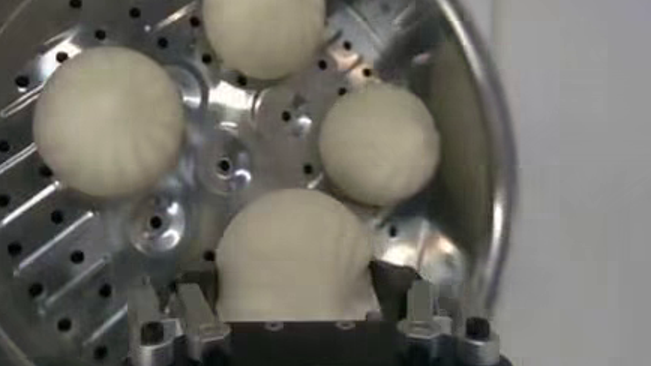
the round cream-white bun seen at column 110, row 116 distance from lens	23.1cm
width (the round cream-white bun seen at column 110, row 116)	7.0cm
